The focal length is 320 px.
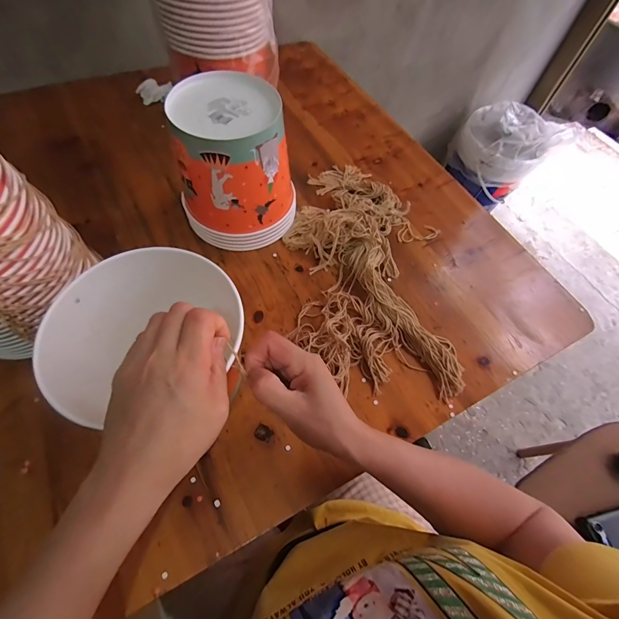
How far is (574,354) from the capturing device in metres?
1.175

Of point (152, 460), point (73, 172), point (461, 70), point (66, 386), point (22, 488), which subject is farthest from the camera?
point (461, 70)

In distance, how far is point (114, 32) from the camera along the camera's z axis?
2.023 feet

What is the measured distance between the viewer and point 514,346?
16.99 inches

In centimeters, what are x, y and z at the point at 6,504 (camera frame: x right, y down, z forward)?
(-30.1, 19.4, 32.2)

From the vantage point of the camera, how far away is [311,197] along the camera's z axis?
0.537 m

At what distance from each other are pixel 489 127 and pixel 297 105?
31.70 inches

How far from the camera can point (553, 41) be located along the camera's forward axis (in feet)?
3.847

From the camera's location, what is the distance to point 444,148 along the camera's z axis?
1.309 m

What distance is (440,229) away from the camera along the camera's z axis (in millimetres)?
512

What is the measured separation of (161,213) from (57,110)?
327 mm

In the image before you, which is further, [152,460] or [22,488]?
[22,488]

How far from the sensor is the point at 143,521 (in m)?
0.200

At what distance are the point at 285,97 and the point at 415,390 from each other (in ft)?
2.030

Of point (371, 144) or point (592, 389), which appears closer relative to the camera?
point (371, 144)

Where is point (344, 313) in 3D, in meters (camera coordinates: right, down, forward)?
(0.045, 0.006, 0.427)

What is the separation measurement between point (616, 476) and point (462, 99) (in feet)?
4.034

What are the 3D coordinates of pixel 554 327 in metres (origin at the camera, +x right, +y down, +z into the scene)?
(0.339, 0.024, 0.448)

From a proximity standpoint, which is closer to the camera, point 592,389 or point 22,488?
point 22,488

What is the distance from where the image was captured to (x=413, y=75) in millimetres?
1001

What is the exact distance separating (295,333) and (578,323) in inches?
15.46

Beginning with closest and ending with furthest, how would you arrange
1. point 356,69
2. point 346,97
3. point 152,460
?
point 152,460, point 346,97, point 356,69

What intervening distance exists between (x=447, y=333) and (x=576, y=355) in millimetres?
1090
